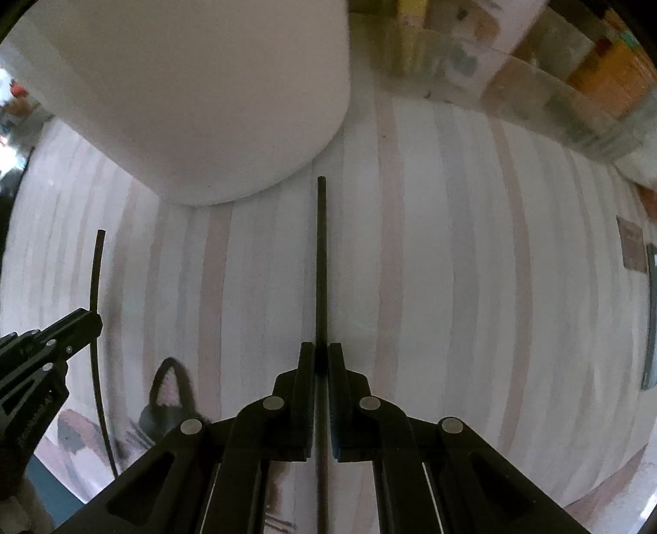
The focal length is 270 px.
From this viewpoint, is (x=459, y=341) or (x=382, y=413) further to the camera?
(x=459, y=341)

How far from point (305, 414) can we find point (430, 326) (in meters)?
0.077

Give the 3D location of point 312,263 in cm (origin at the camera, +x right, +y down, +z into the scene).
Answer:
(-0.8, -0.2, 13.2)

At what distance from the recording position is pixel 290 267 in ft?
0.432

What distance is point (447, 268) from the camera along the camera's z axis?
12.5cm

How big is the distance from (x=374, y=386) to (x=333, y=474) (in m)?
0.059

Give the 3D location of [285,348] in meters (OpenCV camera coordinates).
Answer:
(-0.021, 0.040, 0.126)

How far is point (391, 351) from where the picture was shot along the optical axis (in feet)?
0.398

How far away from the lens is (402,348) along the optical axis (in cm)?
12.1

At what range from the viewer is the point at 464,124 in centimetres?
13.8

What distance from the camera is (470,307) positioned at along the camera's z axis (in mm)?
121

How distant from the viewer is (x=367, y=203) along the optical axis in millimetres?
134

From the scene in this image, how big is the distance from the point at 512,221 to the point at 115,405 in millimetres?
292

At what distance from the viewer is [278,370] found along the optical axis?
124 mm

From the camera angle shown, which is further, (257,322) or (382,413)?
(257,322)

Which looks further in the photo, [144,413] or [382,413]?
[144,413]

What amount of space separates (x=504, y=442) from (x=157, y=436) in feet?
0.734

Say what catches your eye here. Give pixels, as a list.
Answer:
- holder (201, 84)
